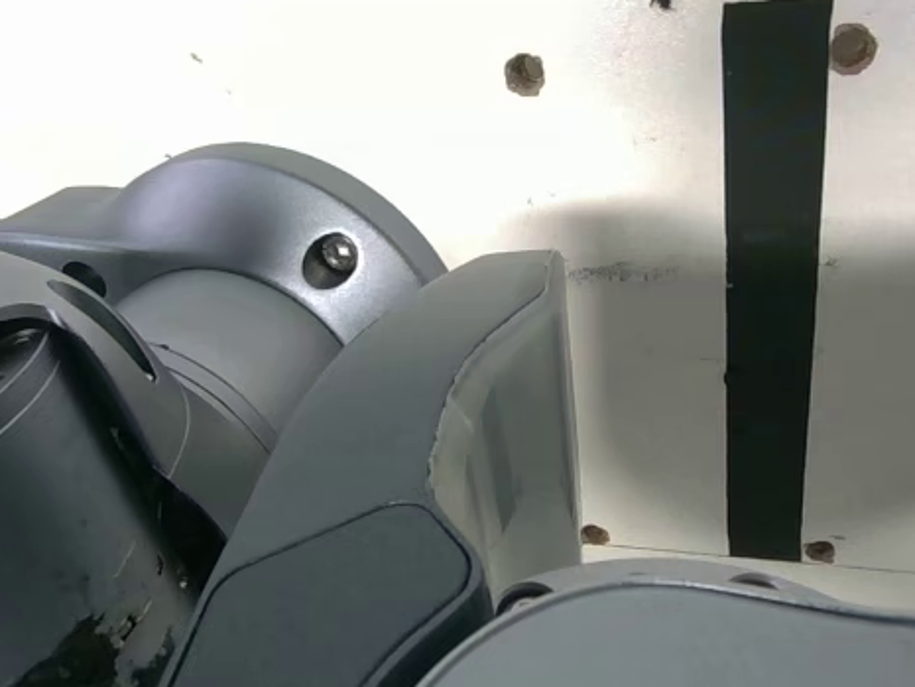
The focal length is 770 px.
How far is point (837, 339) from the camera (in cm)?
17.8
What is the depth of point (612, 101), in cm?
16.0
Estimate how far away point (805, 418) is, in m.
0.19
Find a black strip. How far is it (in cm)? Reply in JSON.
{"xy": [776, 270], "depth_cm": 17.2}
